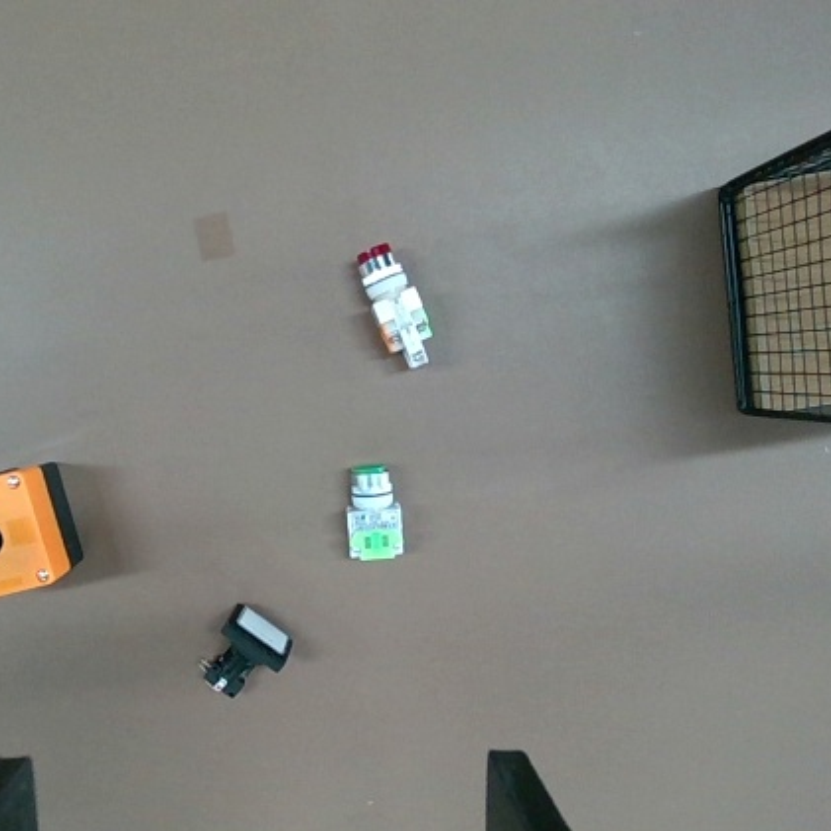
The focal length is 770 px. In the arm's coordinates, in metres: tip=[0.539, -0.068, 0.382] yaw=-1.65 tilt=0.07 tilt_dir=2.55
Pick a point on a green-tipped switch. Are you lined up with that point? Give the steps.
Green-tipped switch: pixel (376, 528)
Spot straight below the gripper: (319, 487)
Gap right in the image ≈ 0.040 m
Gap up in the image ≈ -0.024 m
Image right, in the arm's axes = (cos(yaw), sin(yaw)) = (cos(-1.65), sin(-1.65)) = (-0.079, -0.997)
Image up, in the arm's axes = (-sin(yaw), cos(yaw)) = (0.997, -0.079)
Move = gap right * image right + gap up * image up = 0.040 * (-0.079, -0.997) + (-0.024) * (0.997, -0.079) = (-0.027, -0.038) m
New position = tip + move = (0.539, -0.068) + (-0.027, -0.038) = (0.512, -0.106) m
Distance to move = sqrt((-0.027)^2 + (-0.038)^2) = 0.047 m
Lined up (within 0.02 m)? 0.047 >= 0.02, so no
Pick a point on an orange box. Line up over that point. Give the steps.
Orange box: pixel (2, 528)
Spot straight below the gripper: (319, 487)
Gap right in the image ≈ -0.203 m
Gap up in the image ≈ -0.014 m
Image right, in the arm's axes = (cos(yaw), sin(yaw)) = (cos(-1.65), sin(-1.65)) = (-0.079, -0.997)
Image up, in the arm's axes = (-sin(yaw), cos(yaw)) = (0.997, -0.079)
Move = gap right * image right + gap up * image up = -0.203 * (-0.079, -0.997) + (-0.014) * (0.997, -0.079) = (0.002, 0.203) m
New position = tip + move = (0.539, -0.068) + (0.002, 0.203) = (0.541, 0.135) m
Distance to move = sqrt(0.002^2 + 0.203^2) = 0.203 m
Already lined up (within 0.02 m)? 0.203 >= 0.02, so no
